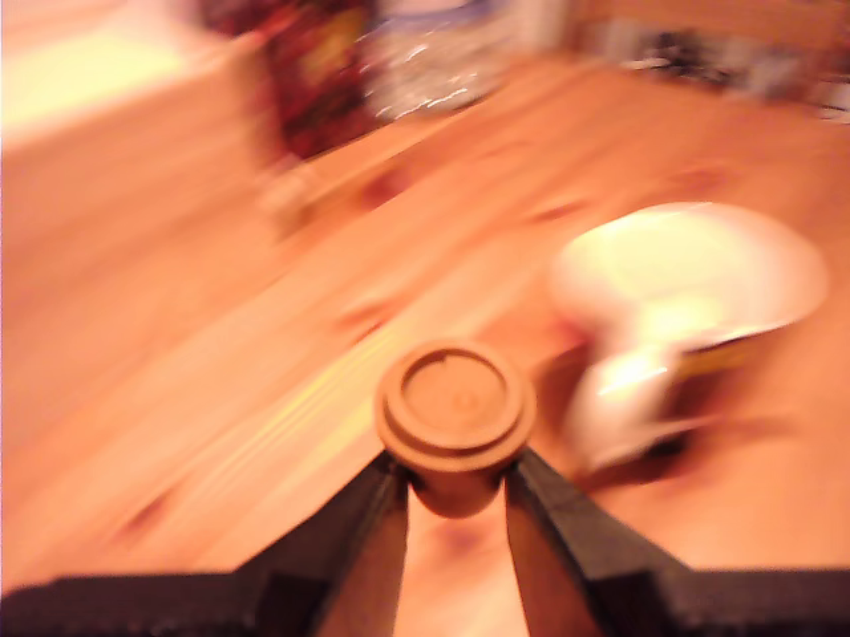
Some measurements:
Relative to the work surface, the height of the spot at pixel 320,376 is 0.0 inches.
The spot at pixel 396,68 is 1.7 inches above the work surface.
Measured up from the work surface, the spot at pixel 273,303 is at 0.0 inches.
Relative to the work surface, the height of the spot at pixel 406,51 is 2.2 inches.
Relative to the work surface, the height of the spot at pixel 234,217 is 2.1 inches.
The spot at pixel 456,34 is 2.4 inches above the work surface.
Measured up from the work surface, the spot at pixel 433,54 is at 1.9 inches.
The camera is 9.0 inches above the work surface.
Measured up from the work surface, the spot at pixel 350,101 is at 1.4 inches.
